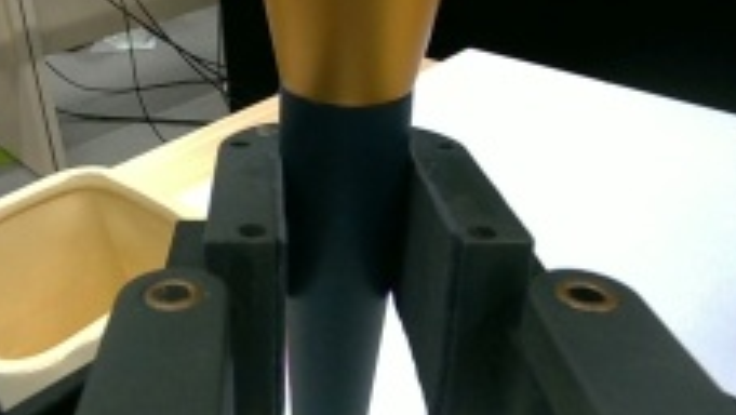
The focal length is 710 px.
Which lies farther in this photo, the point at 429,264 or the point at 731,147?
the point at 731,147

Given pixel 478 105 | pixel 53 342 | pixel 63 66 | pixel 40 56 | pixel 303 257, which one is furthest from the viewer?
pixel 63 66

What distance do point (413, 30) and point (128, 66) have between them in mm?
2402

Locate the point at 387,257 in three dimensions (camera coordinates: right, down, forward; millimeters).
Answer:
(2, 6, 93)

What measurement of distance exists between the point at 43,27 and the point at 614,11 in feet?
3.971

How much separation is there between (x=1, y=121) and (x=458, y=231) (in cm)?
195.9

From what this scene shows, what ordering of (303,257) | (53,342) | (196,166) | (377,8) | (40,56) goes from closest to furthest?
(377,8) < (303,257) < (53,342) < (196,166) < (40,56)

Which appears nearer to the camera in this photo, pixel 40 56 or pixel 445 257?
pixel 445 257

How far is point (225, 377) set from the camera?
0.062 metres

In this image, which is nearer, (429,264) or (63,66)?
(429,264)

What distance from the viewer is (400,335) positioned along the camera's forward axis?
339mm

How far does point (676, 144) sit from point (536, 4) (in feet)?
2.309

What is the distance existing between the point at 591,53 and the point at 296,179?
112.6cm

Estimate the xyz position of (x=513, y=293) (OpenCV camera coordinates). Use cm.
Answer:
(1.5, 0.9, 8.0)

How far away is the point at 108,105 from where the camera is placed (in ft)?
6.810

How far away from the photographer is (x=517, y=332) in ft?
0.263

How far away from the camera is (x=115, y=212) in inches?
9.71

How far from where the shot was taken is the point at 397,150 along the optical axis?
0.258ft

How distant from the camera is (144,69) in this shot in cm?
214.1

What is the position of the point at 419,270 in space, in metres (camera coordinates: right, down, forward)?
(0.006, 0.007, 0.088)

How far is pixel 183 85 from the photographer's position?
2161 mm

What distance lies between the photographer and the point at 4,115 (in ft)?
5.678

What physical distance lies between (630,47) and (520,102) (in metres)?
0.607
